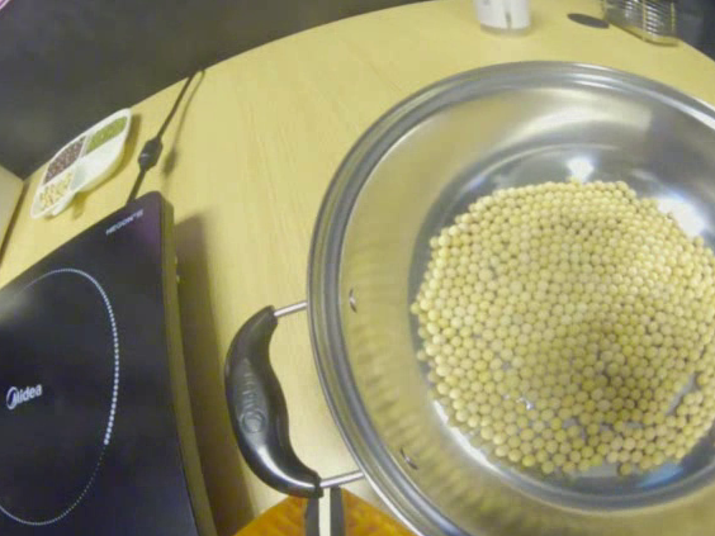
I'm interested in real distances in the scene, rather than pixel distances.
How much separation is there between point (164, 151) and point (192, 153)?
0.163 feet

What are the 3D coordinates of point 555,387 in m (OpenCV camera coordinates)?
(0.098, 0.061, 0.173)

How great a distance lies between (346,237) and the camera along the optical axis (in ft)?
0.597

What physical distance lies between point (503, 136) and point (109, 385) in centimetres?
27.6

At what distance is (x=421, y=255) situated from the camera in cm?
22.6

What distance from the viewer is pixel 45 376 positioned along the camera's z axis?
186 mm

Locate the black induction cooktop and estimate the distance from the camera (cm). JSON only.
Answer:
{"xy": [65, 403], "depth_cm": 17.3}

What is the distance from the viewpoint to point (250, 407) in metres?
0.136

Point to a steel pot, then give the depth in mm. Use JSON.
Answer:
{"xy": [470, 124], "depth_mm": 220}

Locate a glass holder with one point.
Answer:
(640, 6)

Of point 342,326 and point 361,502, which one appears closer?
point 361,502

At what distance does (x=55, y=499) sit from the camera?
142 mm

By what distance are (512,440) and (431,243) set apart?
127 mm

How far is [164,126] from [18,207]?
315 mm

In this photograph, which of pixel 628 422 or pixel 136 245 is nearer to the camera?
pixel 628 422

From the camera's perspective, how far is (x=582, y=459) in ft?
0.493

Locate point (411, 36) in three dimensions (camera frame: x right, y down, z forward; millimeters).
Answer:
(67, -303, 392)

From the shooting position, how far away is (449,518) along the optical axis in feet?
0.384

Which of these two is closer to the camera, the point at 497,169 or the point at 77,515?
the point at 77,515

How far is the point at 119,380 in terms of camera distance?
176mm
